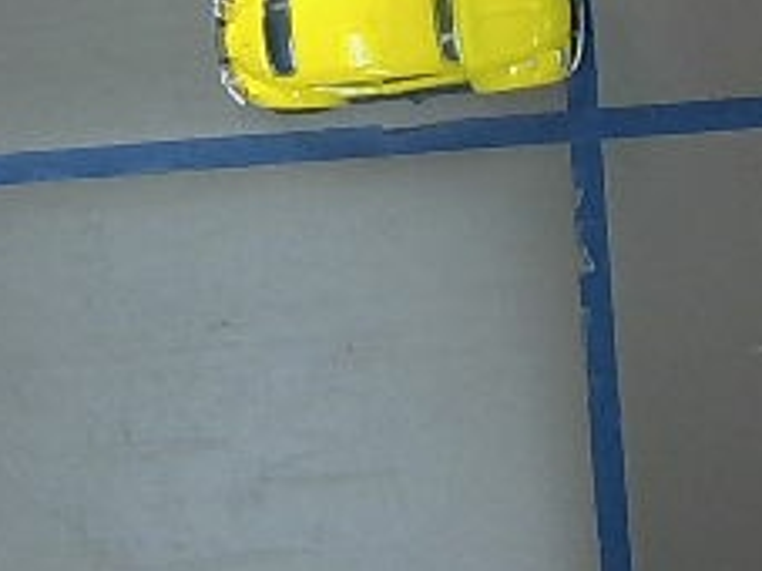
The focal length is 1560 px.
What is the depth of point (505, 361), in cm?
49.1
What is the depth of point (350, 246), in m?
0.49
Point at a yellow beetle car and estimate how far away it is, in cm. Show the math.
Position in the image: (317, 31)
Edge pixels: (220, 44), (583, 3)
Size in pixels = √((583 − 220)² + (44 − 3)²) = 365 px
Real size ≈ 11.1 cm
Depth = focal length × real size / size in pixels = 1560 × 11.1 / 365 = 47.4 cm
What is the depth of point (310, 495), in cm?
49.3
